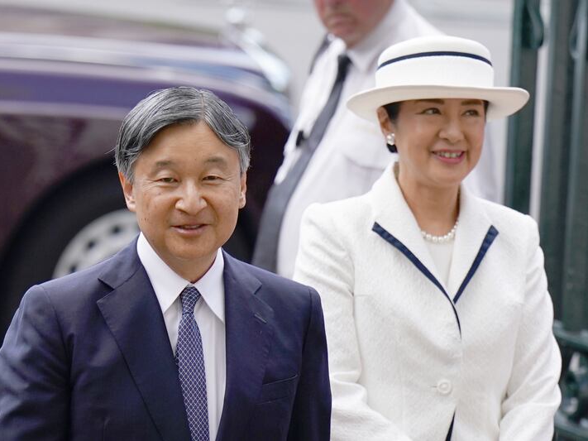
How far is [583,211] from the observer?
8041 millimetres

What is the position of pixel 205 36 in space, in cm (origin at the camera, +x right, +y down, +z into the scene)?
(-45, -94, 1347)

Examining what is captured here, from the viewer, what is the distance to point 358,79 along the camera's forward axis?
27.4 ft

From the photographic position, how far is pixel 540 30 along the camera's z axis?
8.45 meters

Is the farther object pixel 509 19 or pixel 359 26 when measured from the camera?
pixel 509 19

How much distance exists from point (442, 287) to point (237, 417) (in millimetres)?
1232

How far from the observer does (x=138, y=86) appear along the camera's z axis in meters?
12.1

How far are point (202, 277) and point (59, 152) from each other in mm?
6859

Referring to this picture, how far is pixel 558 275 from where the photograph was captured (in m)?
8.34

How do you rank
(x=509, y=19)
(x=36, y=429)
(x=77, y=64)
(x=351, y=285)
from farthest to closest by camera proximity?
(x=509, y=19), (x=77, y=64), (x=351, y=285), (x=36, y=429)

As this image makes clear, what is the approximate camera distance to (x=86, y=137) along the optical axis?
11.8 m

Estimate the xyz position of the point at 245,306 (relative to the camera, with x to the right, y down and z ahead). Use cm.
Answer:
(-9, 16, 498)

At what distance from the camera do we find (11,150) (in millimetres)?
11568

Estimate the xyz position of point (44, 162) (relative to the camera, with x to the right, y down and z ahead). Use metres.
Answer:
(-1.11, -0.26, 11.69)

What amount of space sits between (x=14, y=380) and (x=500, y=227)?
192 cm

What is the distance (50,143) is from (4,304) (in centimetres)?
76

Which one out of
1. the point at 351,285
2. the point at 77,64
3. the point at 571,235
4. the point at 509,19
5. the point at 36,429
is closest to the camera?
the point at 36,429

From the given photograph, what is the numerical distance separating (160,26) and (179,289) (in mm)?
9014

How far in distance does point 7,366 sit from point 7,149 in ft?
22.7

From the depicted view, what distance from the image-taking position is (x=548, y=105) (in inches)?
329

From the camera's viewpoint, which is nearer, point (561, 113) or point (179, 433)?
point (179, 433)

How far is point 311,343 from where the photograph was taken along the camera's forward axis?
5149 millimetres

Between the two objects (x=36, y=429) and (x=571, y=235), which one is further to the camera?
(x=571, y=235)
